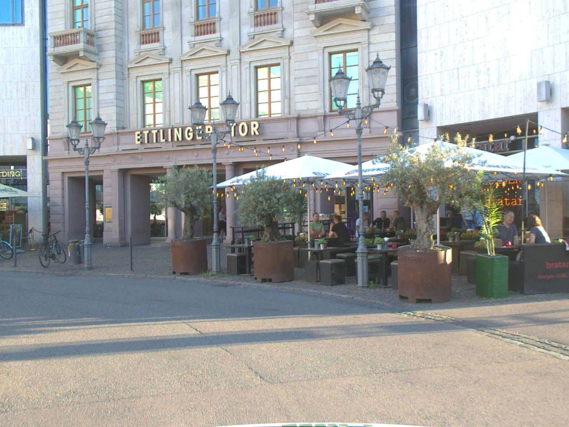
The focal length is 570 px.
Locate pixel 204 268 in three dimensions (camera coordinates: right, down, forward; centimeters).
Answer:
(-216, 140, 1550)

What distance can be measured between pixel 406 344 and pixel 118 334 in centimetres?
361

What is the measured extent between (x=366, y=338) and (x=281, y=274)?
21.4 feet

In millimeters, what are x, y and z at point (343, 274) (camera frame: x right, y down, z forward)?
(1289, 1258, 12502)

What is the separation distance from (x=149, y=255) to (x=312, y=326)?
14.1m

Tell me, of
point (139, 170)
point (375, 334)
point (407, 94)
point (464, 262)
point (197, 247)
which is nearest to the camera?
point (375, 334)

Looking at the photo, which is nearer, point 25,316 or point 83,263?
point 25,316

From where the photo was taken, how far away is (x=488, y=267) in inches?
403

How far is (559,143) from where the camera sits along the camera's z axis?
16.7 meters

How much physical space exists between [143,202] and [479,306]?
20364 mm

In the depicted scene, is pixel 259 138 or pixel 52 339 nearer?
pixel 52 339

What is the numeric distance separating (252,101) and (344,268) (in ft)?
41.8

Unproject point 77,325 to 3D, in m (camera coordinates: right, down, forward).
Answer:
(-2.89, 1.48, 8.09)

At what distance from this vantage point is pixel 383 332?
7.25 metres

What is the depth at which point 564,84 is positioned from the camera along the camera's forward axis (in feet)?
54.4

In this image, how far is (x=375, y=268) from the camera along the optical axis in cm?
1246

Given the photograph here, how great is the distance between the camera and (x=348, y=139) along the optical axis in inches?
841

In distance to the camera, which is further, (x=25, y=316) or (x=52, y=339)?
(x=25, y=316)

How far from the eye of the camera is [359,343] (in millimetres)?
6669

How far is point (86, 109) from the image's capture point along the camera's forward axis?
27.0 metres

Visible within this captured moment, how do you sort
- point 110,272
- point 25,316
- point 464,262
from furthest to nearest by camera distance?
point 110,272 > point 464,262 > point 25,316

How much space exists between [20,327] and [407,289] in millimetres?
6237

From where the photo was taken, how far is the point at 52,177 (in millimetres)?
27512
